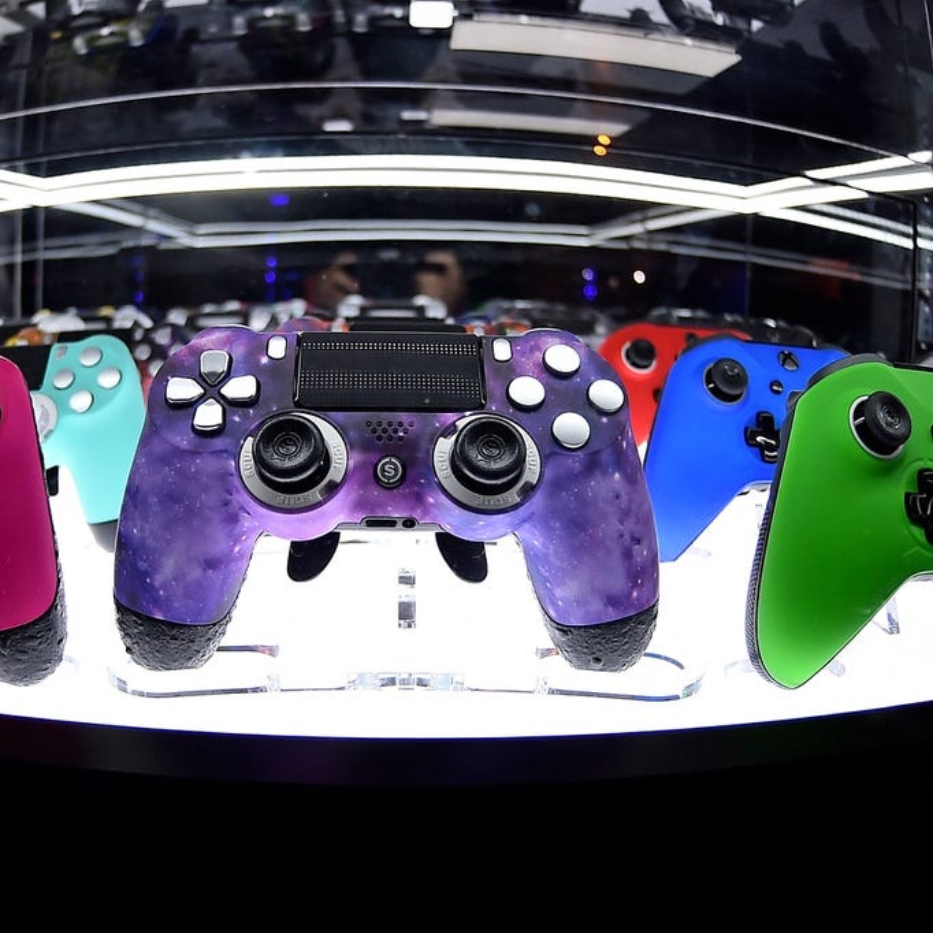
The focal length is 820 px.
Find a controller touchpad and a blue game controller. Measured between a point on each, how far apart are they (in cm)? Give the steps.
Controller touchpad: at (390, 371), depth ≈ 26.2 cm
Blue game controller: at (721, 428), depth ≈ 36.3 cm
Gap across the image ≈ 14.9 cm
Depth gap = 36.3 - 26.2 = 10.1 cm
Straight-line distance = √(gap across the image² + depth gap²) = √(14.9² + 10.1²) = 18.0 cm
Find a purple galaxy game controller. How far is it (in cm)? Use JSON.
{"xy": [385, 472], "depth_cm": 25.2}
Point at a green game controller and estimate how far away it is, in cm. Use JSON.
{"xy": [903, 510], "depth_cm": 25.8}
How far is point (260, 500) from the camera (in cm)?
24.7
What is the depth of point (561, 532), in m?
0.251
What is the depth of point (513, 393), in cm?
25.8
